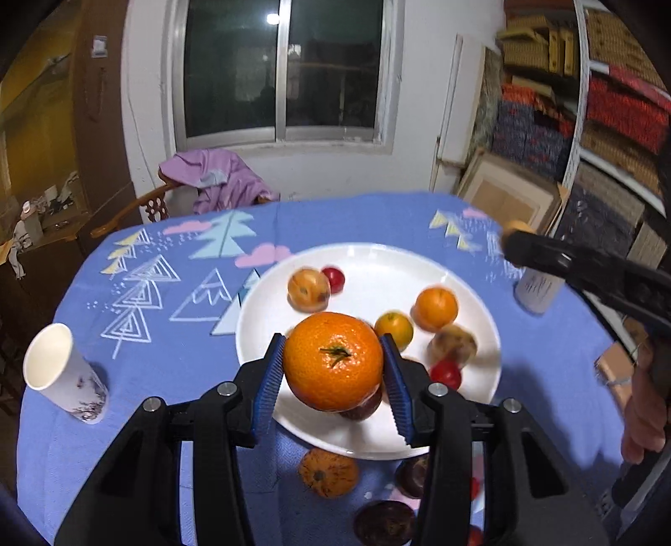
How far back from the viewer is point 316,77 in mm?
1034

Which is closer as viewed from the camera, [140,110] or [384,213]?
[384,213]

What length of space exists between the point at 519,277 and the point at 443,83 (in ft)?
4.19

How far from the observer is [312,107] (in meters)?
1.13

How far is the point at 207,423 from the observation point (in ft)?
0.19

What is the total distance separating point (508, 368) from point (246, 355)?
0.27 metres

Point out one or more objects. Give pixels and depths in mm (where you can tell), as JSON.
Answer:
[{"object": "paper cup", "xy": [63, 374]}, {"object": "blue tablecloth", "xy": [139, 328], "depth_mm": 241}, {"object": "large orange", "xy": [334, 361], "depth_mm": 97}, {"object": "white plate", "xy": [369, 256], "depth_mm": 328}, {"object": "dull orange fruit", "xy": [328, 473], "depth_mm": 131}]

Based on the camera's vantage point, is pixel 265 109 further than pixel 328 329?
Yes

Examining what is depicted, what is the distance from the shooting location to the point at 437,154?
4.255 ft

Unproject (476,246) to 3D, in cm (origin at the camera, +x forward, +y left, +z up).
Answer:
(42.2, -26.7, 5.6)

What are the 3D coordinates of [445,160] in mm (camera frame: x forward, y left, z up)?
(1297, -663, 681)

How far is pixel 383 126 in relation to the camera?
4.075 feet

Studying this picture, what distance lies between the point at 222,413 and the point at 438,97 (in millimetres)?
1561

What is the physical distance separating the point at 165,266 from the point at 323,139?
1176mm

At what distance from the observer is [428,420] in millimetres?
64

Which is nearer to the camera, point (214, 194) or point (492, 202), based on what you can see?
point (214, 194)

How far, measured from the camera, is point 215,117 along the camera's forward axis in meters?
1.05

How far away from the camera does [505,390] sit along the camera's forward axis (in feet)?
0.68
